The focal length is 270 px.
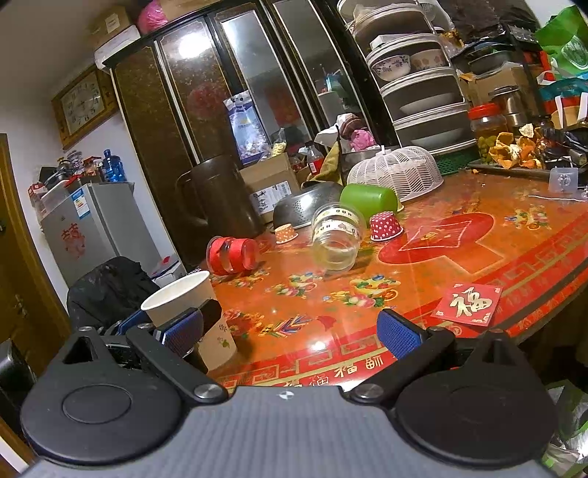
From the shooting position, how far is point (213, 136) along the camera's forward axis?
1.26 metres

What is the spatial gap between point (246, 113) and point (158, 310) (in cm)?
124.2

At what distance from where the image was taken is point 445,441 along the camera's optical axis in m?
0.04

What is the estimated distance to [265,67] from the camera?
3.883 ft

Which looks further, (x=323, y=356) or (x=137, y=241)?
(x=137, y=241)

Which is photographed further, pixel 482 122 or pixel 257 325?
pixel 482 122

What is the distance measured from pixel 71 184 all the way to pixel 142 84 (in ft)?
2.30

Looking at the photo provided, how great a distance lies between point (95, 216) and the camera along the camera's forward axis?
1243 millimetres

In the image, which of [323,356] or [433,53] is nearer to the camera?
[323,356]

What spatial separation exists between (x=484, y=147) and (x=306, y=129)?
0.97 metres

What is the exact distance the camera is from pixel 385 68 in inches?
21.39

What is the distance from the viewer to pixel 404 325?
0.338 ft

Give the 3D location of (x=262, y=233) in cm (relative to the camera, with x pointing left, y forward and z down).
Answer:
(7.8, 77.0, -3.3)

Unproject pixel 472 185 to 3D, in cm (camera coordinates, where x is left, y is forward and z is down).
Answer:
(-35.0, 43.3, -11.6)

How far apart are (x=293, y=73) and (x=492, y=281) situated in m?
1.37

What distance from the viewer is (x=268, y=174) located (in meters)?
0.85

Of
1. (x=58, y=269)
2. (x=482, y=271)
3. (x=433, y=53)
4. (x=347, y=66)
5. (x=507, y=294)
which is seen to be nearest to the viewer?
(x=507, y=294)

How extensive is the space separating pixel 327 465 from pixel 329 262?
28.8 centimetres

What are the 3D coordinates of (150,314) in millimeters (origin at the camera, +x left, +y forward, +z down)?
(102, 179, 51)

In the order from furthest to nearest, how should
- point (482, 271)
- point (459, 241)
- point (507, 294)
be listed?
point (459, 241)
point (482, 271)
point (507, 294)

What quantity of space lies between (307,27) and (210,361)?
5.108 ft

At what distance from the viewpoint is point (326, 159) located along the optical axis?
85.2cm

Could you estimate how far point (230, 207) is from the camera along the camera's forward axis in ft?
2.40
